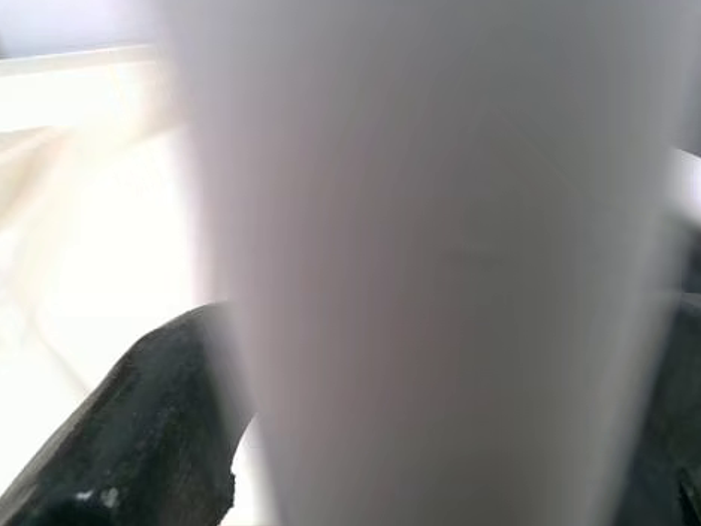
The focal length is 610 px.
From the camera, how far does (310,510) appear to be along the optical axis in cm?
7.1

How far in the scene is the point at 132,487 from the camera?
0.061 m

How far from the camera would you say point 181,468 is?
0.218ft

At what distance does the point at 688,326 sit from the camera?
0.074 meters

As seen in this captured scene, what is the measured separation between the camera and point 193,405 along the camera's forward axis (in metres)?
0.069

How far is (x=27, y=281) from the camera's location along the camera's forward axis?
0.849ft

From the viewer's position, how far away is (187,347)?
7.2cm

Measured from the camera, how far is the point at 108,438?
63 millimetres

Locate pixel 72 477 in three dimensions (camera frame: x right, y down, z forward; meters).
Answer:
(-0.026, 0.020, 0.059)

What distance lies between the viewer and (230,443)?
0.242 ft

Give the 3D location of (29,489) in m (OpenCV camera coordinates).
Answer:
(-0.030, 0.021, 0.059)

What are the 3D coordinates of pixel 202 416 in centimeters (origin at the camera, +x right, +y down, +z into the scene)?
(-1.7, 1.7, 7.0)
